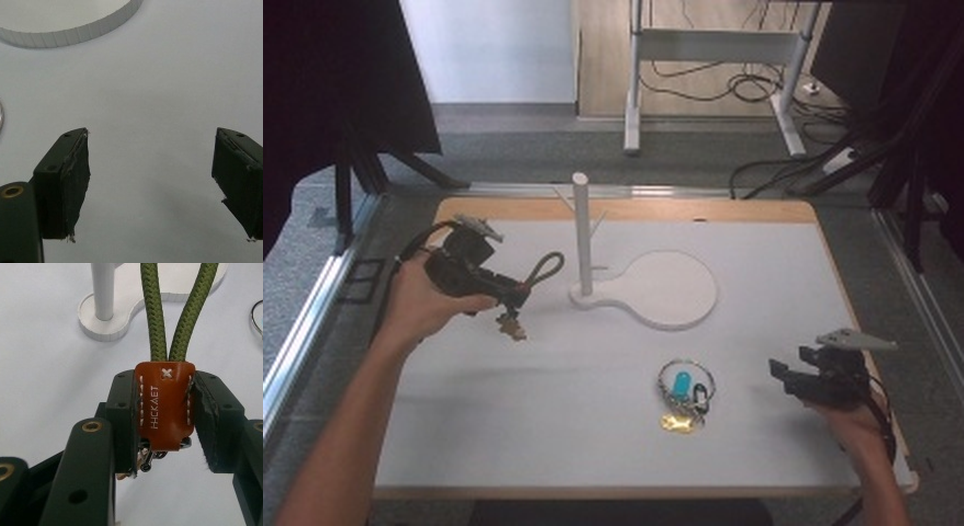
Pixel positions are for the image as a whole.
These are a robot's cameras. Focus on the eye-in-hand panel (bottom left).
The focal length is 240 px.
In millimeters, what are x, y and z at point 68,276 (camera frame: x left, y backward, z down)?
(76, -295, -144)

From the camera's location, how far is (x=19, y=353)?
26.3 centimetres

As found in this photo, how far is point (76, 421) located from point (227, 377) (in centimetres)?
18.1

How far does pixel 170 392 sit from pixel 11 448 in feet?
0.649

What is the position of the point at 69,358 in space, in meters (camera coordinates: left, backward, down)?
(0.067, -0.267, -0.039)

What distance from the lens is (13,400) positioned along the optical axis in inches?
9.82

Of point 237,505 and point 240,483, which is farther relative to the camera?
point 237,505

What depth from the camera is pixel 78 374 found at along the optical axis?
0.263 metres

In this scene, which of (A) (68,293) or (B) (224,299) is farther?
(B) (224,299)

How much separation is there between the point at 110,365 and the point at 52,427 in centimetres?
8.9

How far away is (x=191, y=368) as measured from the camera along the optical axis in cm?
9.9

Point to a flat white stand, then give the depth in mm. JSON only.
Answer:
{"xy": [106, 315], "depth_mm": 262}

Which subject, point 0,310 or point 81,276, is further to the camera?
point 81,276

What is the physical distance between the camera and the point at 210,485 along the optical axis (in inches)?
9.61

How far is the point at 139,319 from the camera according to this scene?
0.289 m

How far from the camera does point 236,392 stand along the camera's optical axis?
275 mm

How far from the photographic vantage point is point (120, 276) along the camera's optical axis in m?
0.289

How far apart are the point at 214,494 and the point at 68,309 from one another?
0.860 feet
